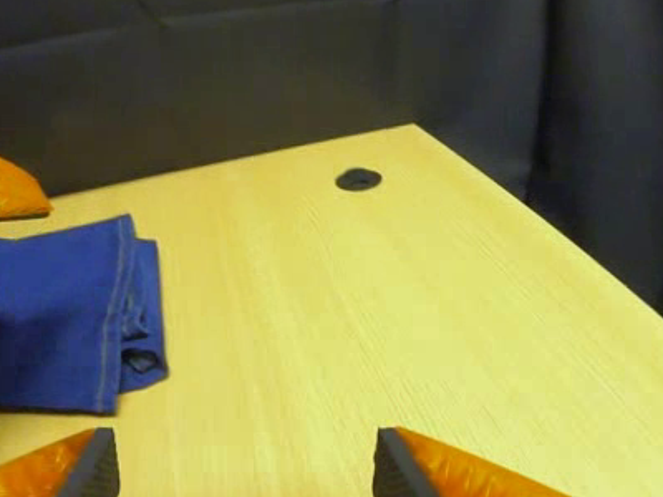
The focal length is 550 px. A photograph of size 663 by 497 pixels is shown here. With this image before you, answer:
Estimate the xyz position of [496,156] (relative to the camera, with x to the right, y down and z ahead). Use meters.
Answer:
(0.279, -0.166, 0.846)

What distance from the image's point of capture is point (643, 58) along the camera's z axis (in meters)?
0.608

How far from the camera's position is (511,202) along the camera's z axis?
1.758 feet

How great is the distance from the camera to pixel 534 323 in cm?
38.0

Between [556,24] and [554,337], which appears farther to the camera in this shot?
[556,24]

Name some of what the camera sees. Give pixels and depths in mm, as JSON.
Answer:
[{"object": "folded jeans", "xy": [45, 318], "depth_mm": 366}]

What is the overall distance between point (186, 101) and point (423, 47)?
336mm

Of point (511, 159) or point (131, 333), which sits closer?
point (131, 333)

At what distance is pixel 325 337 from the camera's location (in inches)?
15.56

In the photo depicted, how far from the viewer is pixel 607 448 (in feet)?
0.902

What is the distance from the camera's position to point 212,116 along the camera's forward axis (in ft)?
2.111

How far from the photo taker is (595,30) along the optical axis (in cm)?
64.6

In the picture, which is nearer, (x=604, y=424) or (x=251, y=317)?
(x=604, y=424)

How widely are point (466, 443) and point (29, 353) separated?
0.316m

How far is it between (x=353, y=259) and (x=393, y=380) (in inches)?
6.26

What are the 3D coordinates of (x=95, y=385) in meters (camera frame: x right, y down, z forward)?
(-0.166, 0.116, 0.346)

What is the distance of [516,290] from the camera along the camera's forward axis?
41.7 cm

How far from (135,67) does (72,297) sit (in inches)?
13.41
